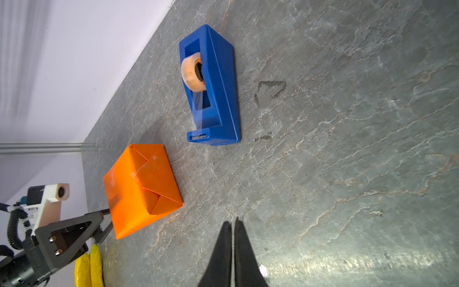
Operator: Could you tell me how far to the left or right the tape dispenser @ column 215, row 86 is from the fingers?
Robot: 1.9 centimeters left.
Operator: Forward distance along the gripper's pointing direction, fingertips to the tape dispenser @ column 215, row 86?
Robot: Approx. 16.3 centimeters.
